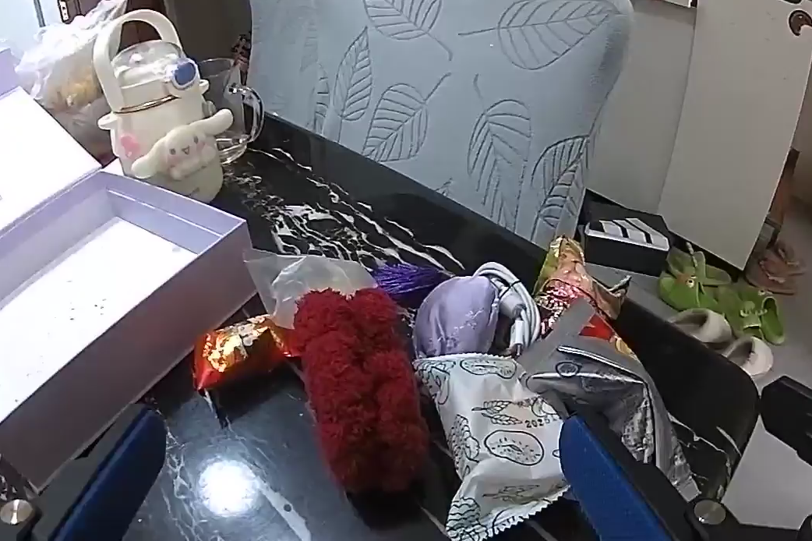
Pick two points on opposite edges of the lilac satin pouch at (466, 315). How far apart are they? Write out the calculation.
Physical size ~ 4.5 cm
Opposite edges: (416, 317), (498, 314)
Size in the image = sqrt((498 - 416)**2 + (317 - 314)**2) = 82 px
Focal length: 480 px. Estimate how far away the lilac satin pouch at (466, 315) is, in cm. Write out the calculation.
Distance from the camera = focal length * physical size / size in the image = 480 * 4.5 / 82 = 26.3 cm
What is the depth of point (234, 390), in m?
0.280
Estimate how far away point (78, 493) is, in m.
0.070
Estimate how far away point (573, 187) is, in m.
0.456
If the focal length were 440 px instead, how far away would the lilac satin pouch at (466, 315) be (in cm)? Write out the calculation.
Distance from the camera = focal length * physical size / size in the image = 440 * 4.5 / 82 = 24.1 cm
